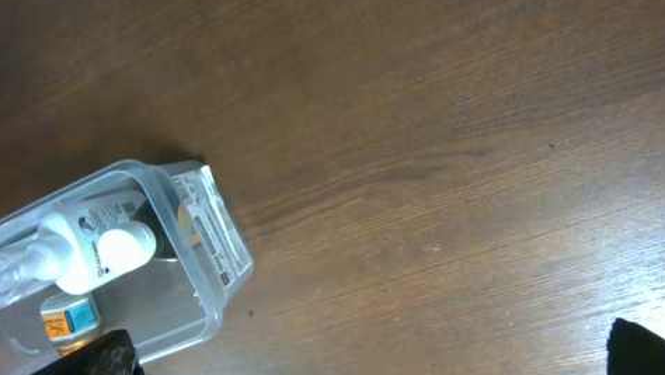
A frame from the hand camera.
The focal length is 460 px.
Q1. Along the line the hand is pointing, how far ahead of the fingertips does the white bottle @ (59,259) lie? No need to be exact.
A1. Close to 18 cm.

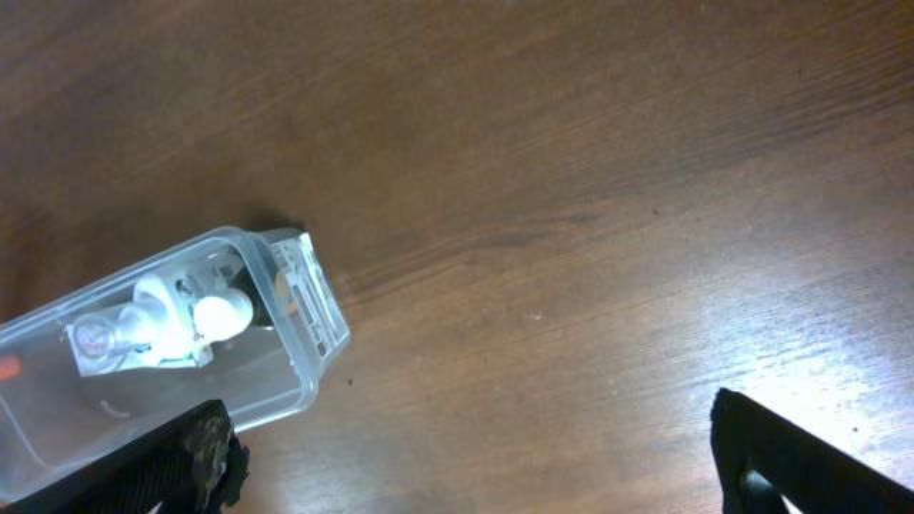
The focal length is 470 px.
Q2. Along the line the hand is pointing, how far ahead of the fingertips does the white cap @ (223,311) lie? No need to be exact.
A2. Close to 17 cm.

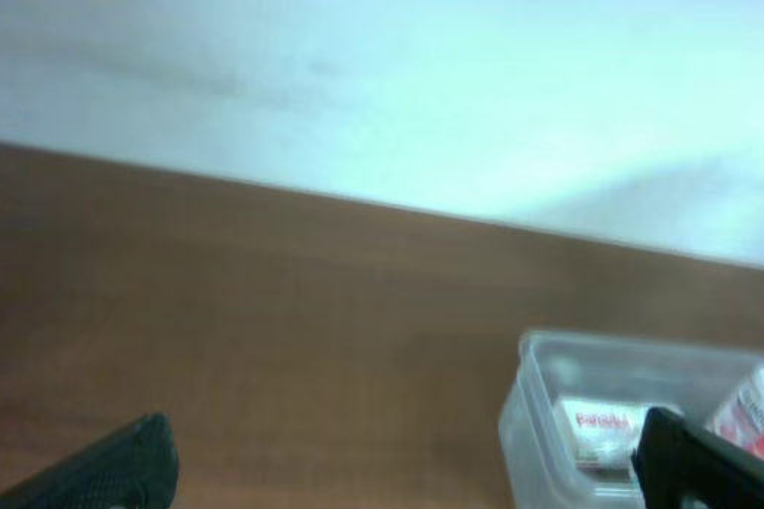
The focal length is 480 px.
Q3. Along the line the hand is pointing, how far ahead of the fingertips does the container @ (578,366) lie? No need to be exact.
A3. Close to 26 cm.

